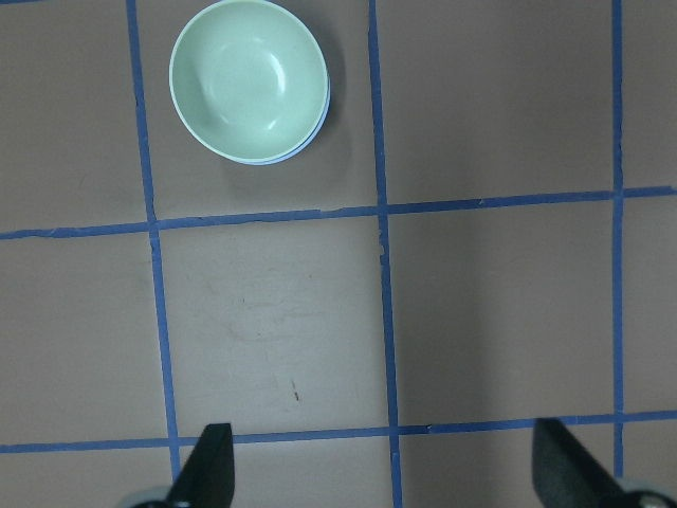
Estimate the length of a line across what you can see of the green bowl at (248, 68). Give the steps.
True size ~ 14.1 cm
Opposite edges: (169, 82), (328, 82)
Apparent size = 328 - 169 = 159 px
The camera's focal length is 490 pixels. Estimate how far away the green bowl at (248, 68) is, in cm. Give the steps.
Distance = focal length * true size / apparent size = 490 * 14.1 / 159 = 43.5 cm
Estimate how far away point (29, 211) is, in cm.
51.9
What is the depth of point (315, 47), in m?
0.436
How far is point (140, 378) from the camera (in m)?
0.532
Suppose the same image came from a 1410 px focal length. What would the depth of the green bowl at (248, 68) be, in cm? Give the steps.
Distance = focal length * true size / apparent size = 1410 * 14.1 / 159 = 125.0 cm
